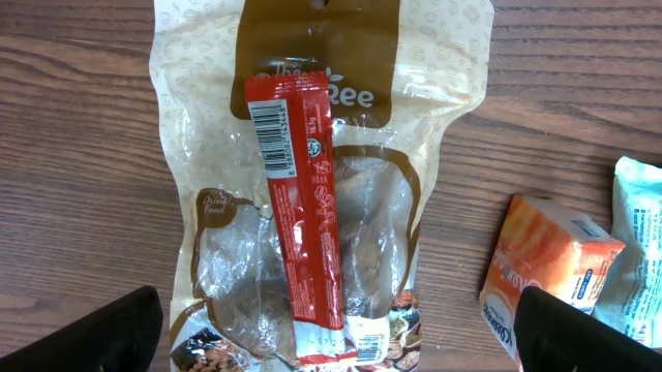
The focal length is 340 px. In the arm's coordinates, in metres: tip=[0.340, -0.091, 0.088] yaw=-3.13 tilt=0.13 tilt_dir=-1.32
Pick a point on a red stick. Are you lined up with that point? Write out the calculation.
Red stick: at (305, 218)
Spot straight below the gripper: (334, 220)
Gap right in the picture ≈ -0.013 m
Gap up in the picture ≈ 0.000 m
Picture right, in the arm's axes = (cos(yaw), sin(yaw)) = (cos(-3.13), sin(-3.13)) = (-1.000, -0.012)
Picture up, in the arm's axes = (-sin(yaw), cos(yaw)) = (0.012, -1.000)
Move = gap right × picture right + gap up × picture up = -0.013 × (-1.000, -0.012) + 0.000 × (0.012, -1.000) = (0.013, 0.000) m
New position = tip + move = (0.340, -0.091) + (0.013, 0.000) = (0.353, -0.091) m
Length of the move = √(0.013² + 0.000²) = 0.013 m
Lined up (within 0.02 m)? 0.013 < 0.02, so yes
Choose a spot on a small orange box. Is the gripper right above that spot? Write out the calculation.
Small orange box: at (548, 270)
Spot straight below the gripper: (334, 220)
Gap right in the picture ≈ 0.094 m
Gap up in the picture ≈ -0.018 m
Picture right, in the arm's axes = (cos(yaw), sin(yaw)) = (cos(-3.13), sin(-3.13)) = (-1.000, -0.012)
Picture up, in the arm's axes = (-sin(yaw), cos(yaw)) = (0.012, -1.000)
Move = gap right × picture right + gap up × picture up = 0.094 × (-1.000, -0.012) + (-0.018) × (0.012, -1.000) = (-0.094, 0.017) m
New position = tip + move = (0.340, -0.091) + (-0.094, 0.017) = (0.246, -0.074) m
Length of the move = √((-0.094)² + 0.017²) = 0.096 m
Lined up (within 0.02 m)? 0.096 ≥ 0.02, so no
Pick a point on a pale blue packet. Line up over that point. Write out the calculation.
Pale blue packet: at (641, 238)
Spot straight below the gripper: (334, 220)
Gap right in the picture ≈ 0.146 m
Gap up in the picture ≈ -0.011 m
Picture right, in the arm's axes = (cos(yaw), sin(yaw)) = (cos(-3.13), sin(-3.13)) = (-1.000, -0.012)
Picture up, in the arm's axes = (-sin(yaw), cos(yaw)) = (0.012, -1.000)
Move = gap right × picture right + gap up × picture up = 0.146 × (-1.000, -0.012) + (-0.011) × (0.012, -1.000) = (-0.146, 0.009) m
New position = tip + move = (0.340, -0.091) + (-0.146, 0.009) = (0.194, -0.082) m
Length of the move = √((-0.146)² + 0.009²) = 0.146 m
Lined up to begin with (within 0.02 m)? 0.146 ≥ 0.02, so no
